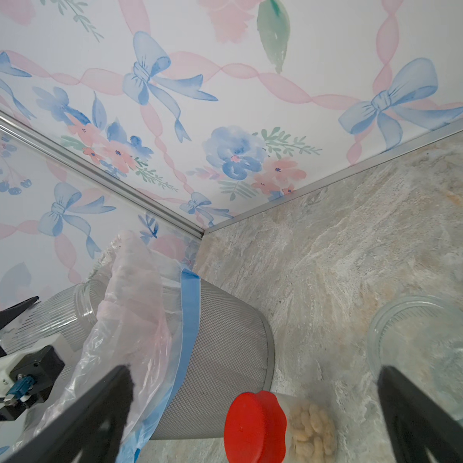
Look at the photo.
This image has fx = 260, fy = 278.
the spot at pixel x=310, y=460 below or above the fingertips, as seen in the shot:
Below
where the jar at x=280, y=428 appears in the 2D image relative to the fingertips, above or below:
Below
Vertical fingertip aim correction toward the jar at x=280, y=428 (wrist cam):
Down
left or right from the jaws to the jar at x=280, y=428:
Right
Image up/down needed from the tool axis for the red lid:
Down
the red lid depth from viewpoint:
26.5 centimetres
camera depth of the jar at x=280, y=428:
26.3 centimetres
